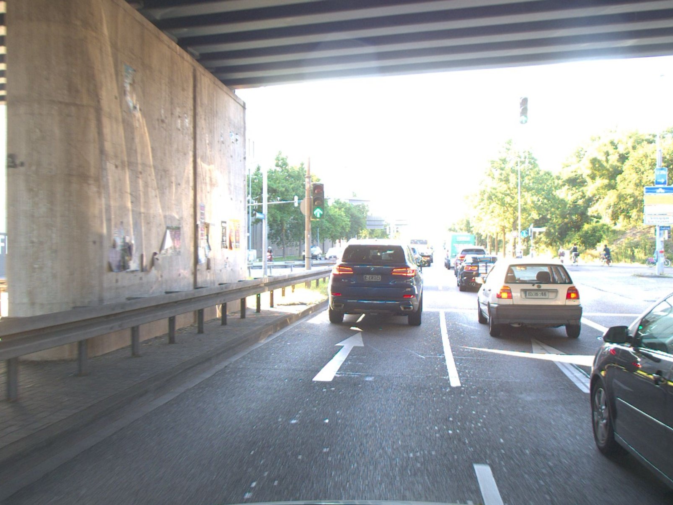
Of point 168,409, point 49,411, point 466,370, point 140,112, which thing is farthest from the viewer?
point 140,112

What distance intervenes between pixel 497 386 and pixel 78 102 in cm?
611

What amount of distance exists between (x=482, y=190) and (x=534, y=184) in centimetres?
537

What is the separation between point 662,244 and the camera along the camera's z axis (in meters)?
59.1

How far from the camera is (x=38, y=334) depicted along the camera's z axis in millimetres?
5859

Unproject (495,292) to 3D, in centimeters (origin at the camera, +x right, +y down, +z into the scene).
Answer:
(297, 71, 1272)

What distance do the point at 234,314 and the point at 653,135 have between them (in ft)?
249

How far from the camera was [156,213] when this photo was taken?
1055 centimetres

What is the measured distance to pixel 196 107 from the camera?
41.4 ft

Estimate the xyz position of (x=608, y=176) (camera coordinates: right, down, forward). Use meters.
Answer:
(31.04, -8.33, 78.37)

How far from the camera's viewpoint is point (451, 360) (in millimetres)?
9831

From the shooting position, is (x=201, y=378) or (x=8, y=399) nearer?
(x=8, y=399)

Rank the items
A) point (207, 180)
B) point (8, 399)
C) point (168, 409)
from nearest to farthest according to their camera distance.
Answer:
1. point (8, 399)
2. point (168, 409)
3. point (207, 180)

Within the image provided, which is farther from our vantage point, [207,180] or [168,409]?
[207,180]

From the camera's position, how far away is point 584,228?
71.8 meters

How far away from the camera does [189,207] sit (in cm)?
1213

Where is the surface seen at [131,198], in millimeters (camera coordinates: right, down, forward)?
(-2934, -731, 9654)

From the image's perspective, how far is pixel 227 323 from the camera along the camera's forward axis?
12.6 meters

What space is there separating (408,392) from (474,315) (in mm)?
9500

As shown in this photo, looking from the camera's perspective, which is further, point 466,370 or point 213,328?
point 213,328

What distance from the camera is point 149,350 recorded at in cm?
925

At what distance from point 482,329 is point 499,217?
61022mm

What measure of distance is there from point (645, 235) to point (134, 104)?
6139cm
